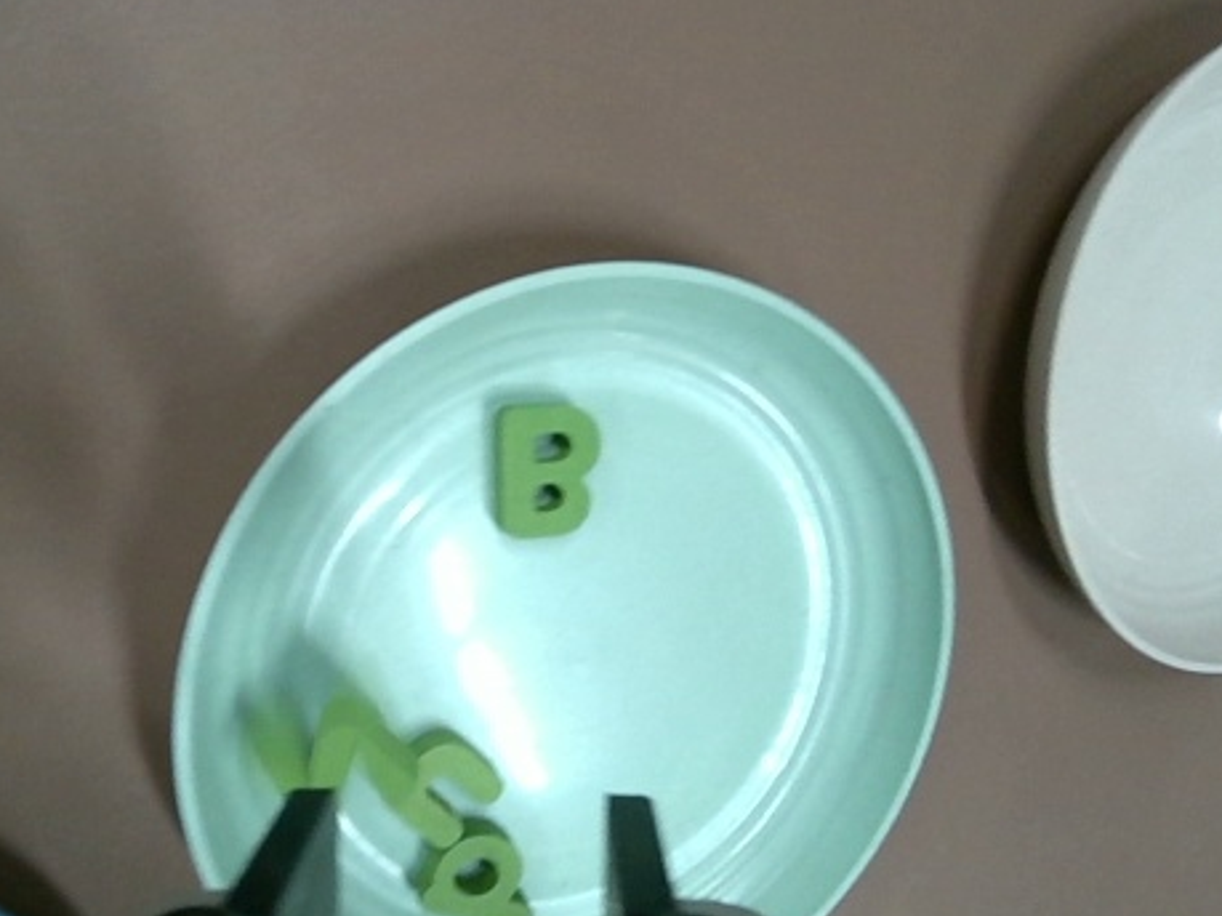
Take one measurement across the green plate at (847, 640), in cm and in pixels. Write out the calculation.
Real size ~ 19.5 cm
Edges: (193, 858), (928, 459)
Size in the image = sqrt((928 - 193)**2 + (858 - 459)**2) = 836 px
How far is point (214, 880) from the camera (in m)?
0.21
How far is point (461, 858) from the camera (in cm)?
25.4
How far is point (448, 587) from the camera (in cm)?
24.5
